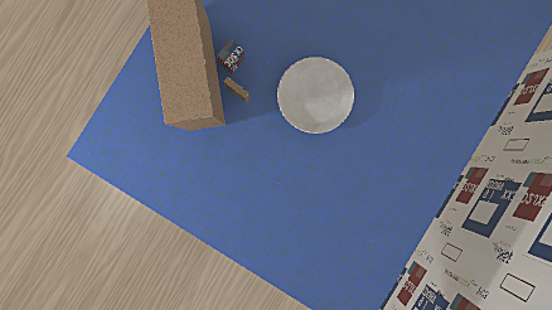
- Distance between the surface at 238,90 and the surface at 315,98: 162 millimetres
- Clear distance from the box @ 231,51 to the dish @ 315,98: 76 millimetres
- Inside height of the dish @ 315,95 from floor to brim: 25 millimetres
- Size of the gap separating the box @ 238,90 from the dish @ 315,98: 49 millimetres
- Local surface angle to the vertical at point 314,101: 90 degrees
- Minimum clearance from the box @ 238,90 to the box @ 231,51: 16 millimetres
